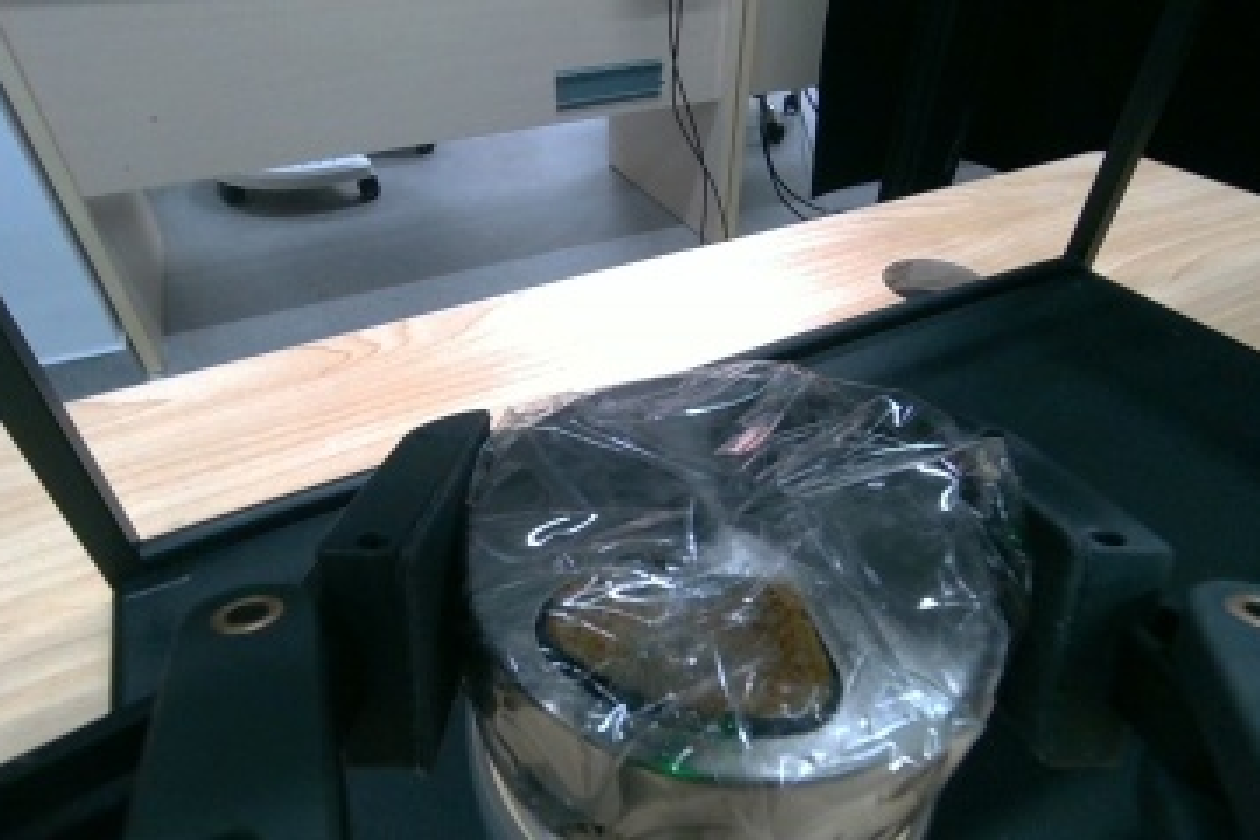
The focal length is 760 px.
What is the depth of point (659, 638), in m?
0.07
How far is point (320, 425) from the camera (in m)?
0.29
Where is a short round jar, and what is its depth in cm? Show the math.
Position in the image: (736, 540)
Edges: (470, 600), (1013, 600)
Size in pixels = 1013 - 470 = 543 px
Real size ≈ 5.4 cm
Distance = focal length · real size / size in pixels = 760 · 5.4 / 543 = 7.6 cm
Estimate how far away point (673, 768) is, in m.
0.06
